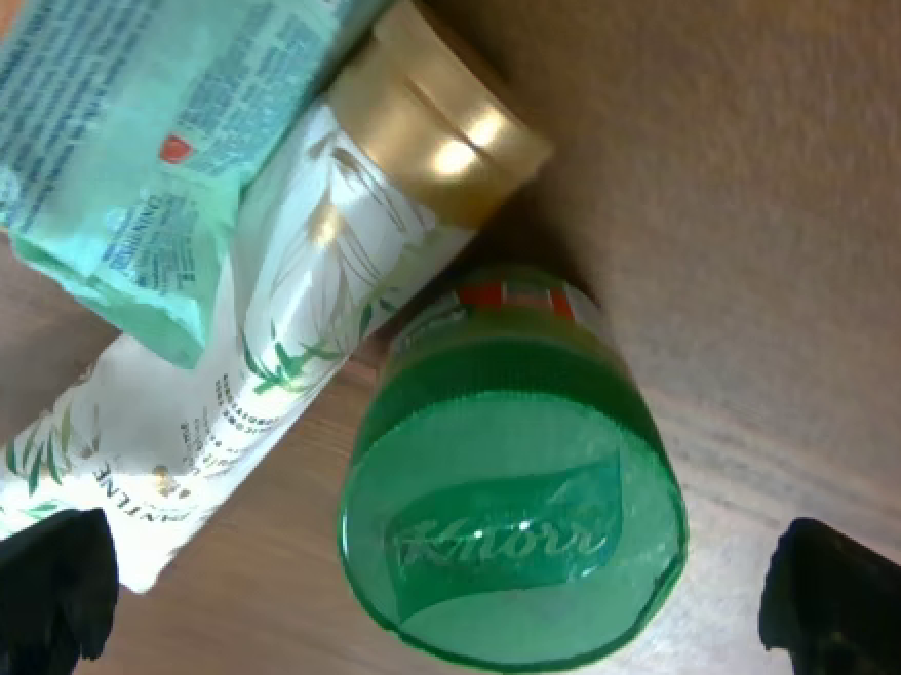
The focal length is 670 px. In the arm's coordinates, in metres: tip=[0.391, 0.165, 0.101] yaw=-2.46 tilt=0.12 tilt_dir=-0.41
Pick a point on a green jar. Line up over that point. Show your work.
Green jar: pixel (514, 513)
Going straight down, the gripper lands at: (437, 455)
Offset right in the image ≈ 0.014 m
Offset up in the image ≈ -0.011 m
Image right, in the arm's axes = (cos(yaw), sin(yaw)) = (cos(-2.46), sin(-2.46)) = (-0.777, -0.630)
Image up, in the arm's axes = (-sin(yaw), cos(yaw)) = (0.630, -0.777)
Move = offset right · image right + offset up · image up = 0.014 · (-0.777, -0.630) + (-0.011) · (0.630, -0.777) = (-0.018, 0.000) m
Target = tip + move = (0.391, 0.165) + (-0.018, 0.000) = (0.373, 0.165) m
Distance to move = √((-0.018)² + 0.000²) = 0.018 m
Lined up before moving (within 0.02 m)? 0.018 < 0.02, so yes
